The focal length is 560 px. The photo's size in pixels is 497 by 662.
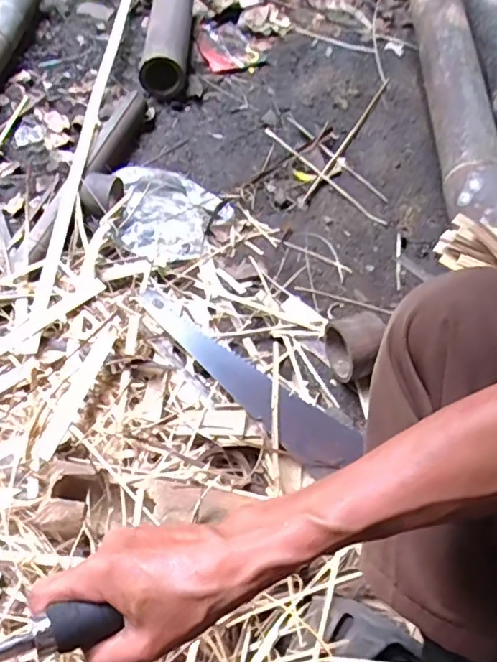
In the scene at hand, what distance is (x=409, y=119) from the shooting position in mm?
1103

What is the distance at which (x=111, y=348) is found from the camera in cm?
72.2

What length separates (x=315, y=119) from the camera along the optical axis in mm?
1083

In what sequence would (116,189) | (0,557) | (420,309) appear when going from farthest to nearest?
(116,189), (0,557), (420,309)

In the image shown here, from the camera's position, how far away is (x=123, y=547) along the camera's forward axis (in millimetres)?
325

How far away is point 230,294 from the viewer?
0.85 m

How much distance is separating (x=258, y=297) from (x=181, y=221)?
188mm

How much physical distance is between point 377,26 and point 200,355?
930 mm

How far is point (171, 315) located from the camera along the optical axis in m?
0.78

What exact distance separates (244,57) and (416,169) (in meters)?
0.44

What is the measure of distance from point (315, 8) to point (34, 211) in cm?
83.4

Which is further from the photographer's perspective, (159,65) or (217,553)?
(159,65)

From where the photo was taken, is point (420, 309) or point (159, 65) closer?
point (420, 309)

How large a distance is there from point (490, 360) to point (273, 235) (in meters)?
0.59

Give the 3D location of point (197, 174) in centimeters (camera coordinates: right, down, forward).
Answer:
(-9.0, -27.1, 99.6)

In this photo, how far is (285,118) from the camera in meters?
1.08

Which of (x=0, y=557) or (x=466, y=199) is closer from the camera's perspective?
(x=0, y=557)

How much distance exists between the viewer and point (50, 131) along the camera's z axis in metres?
1.04

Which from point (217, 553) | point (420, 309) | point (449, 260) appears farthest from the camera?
point (449, 260)

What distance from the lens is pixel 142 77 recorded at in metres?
1.05

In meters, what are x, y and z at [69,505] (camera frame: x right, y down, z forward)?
(-0.189, 0.184, 0.568)

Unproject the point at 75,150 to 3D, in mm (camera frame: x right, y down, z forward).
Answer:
(-306, -316, 999)

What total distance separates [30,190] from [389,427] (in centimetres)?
78.3
